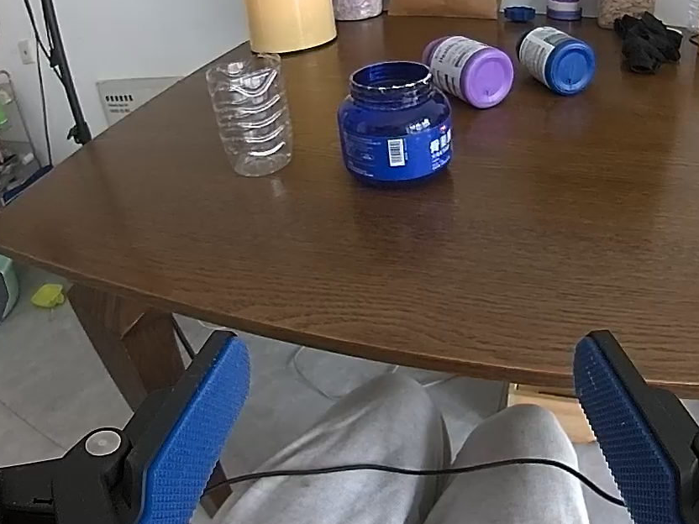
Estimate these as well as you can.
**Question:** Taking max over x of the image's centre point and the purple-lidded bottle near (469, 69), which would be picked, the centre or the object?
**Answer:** the object

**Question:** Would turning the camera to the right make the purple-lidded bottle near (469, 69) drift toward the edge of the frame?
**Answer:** no

